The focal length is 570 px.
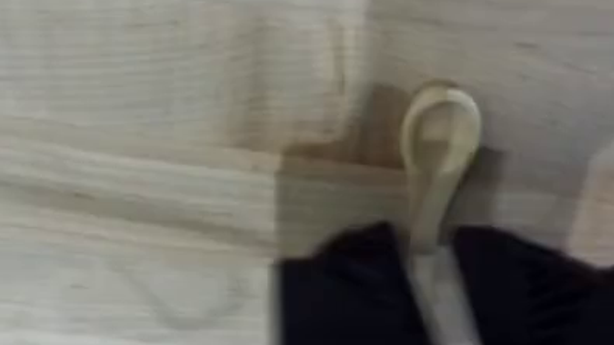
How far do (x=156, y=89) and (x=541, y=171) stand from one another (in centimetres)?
13.3

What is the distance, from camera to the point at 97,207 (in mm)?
197

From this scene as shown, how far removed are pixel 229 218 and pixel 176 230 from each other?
2.0cm

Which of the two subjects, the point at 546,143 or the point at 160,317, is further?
the point at 160,317

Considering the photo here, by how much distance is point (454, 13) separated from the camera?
0.17 m

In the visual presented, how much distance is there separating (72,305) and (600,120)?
20.2 cm

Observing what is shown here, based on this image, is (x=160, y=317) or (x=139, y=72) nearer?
(x=139, y=72)

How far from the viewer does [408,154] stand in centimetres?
19.1

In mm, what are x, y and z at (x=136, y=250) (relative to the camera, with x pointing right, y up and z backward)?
(-63, -29, -206)

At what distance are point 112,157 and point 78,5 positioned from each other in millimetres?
49

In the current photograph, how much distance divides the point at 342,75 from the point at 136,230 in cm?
9.2

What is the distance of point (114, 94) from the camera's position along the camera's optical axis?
179mm

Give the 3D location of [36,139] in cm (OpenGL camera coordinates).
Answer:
(-8.9, 1.1, -18.4)

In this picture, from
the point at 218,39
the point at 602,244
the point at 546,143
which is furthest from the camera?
the point at 602,244

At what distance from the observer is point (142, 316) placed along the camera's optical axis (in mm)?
220

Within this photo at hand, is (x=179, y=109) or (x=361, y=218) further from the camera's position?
(x=361, y=218)

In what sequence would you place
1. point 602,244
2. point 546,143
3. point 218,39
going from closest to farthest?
point 218,39
point 546,143
point 602,244

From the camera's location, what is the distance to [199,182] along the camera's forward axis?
194 mm

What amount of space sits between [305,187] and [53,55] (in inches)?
3.55

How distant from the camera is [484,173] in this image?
0.20 m

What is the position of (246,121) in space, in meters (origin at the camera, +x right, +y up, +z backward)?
(-0.020, 0.016, -0.185)

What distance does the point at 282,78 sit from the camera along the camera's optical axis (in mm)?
179

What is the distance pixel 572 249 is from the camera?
0.21 m
